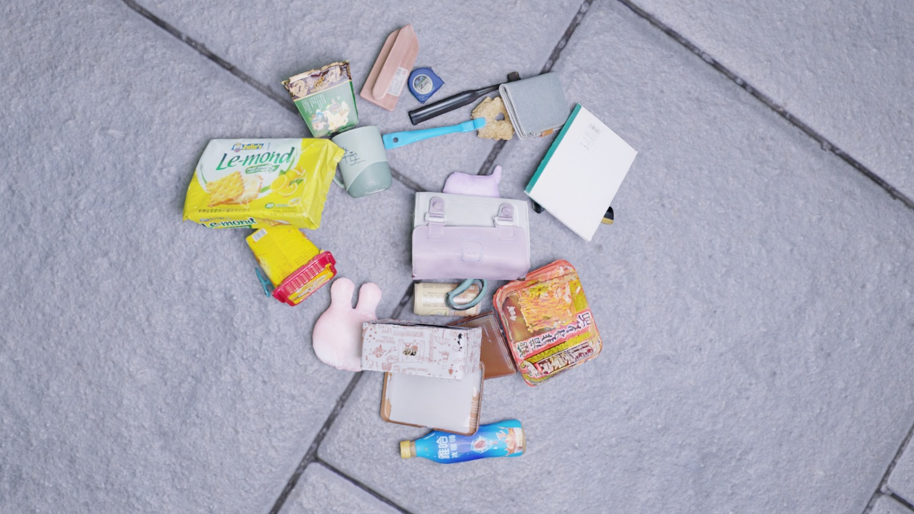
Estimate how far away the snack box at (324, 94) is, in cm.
110.4
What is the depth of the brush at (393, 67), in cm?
112.6
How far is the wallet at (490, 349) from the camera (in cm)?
114.7
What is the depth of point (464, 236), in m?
1.061
